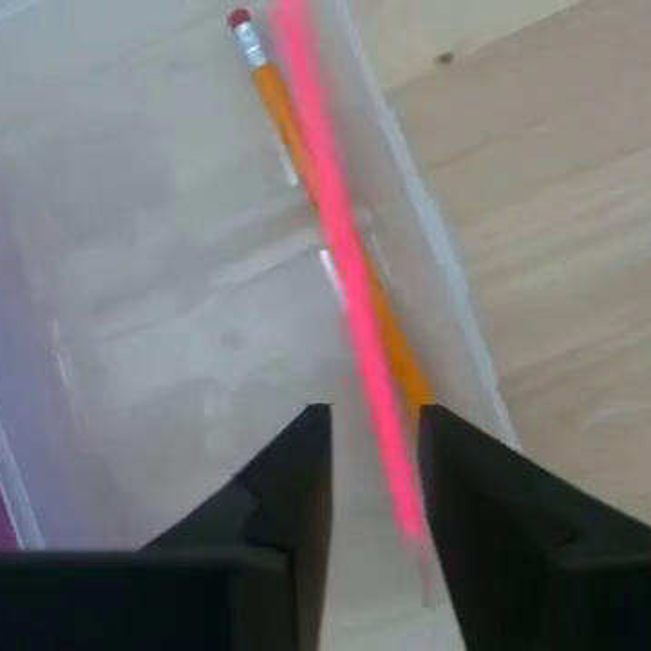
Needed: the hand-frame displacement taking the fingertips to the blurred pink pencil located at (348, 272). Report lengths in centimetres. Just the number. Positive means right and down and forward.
[-0.3, -1.1, 8.0]
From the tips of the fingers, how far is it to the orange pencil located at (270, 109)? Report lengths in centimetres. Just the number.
11.8
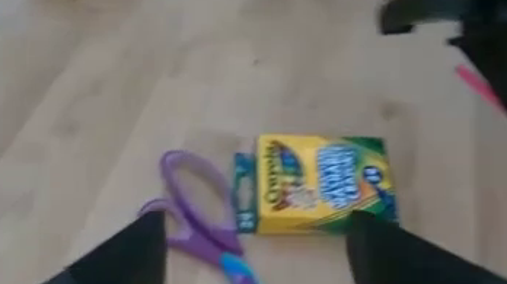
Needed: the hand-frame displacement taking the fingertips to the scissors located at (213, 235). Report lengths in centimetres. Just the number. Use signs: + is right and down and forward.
[-1.3, 11.5, 19.9]
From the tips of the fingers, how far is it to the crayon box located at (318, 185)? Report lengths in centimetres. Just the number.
23.9
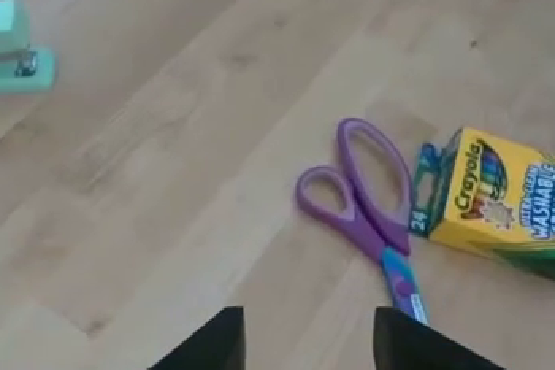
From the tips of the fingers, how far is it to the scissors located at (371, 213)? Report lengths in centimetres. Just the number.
21.7
